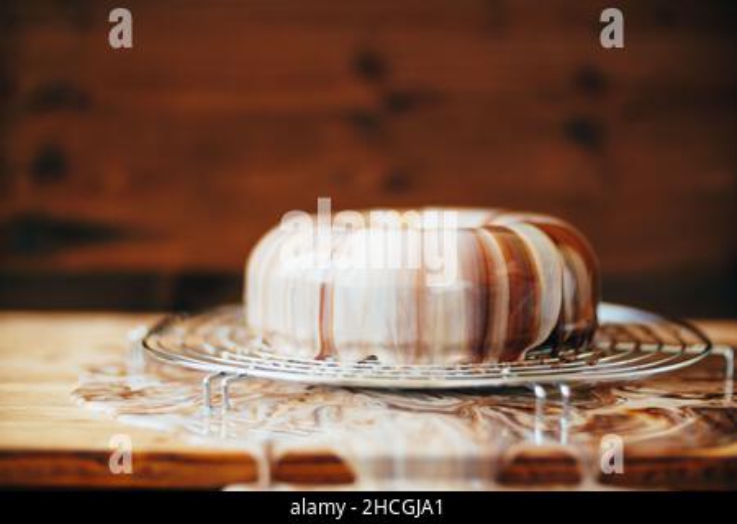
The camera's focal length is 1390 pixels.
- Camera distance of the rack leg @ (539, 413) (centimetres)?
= 68.4
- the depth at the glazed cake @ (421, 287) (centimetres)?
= 73.0
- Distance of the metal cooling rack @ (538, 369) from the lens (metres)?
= 0.721
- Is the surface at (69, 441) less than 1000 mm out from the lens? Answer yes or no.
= Yes
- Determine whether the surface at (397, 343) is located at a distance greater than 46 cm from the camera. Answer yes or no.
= Yes
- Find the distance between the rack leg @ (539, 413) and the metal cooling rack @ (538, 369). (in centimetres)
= 4.2
